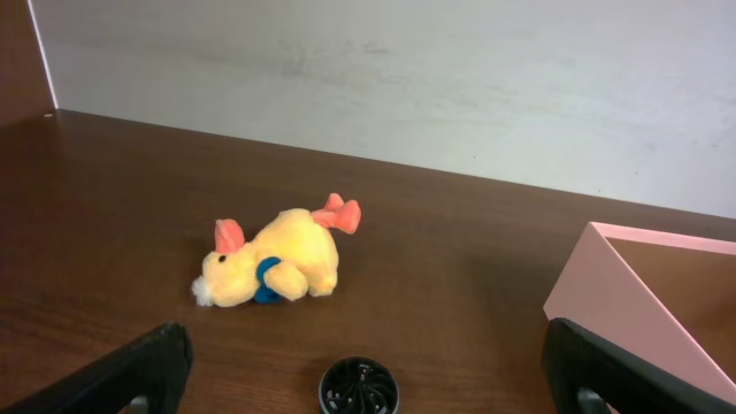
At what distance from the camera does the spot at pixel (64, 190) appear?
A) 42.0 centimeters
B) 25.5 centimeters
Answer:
A
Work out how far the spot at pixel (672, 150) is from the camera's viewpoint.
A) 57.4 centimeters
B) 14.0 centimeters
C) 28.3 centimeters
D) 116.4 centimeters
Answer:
A
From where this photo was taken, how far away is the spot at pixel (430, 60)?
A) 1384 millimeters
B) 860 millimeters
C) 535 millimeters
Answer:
C
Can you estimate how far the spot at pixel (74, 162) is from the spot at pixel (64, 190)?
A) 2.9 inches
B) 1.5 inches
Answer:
A
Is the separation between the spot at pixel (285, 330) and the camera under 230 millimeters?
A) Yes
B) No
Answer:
B
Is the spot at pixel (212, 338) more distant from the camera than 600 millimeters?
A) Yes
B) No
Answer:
B
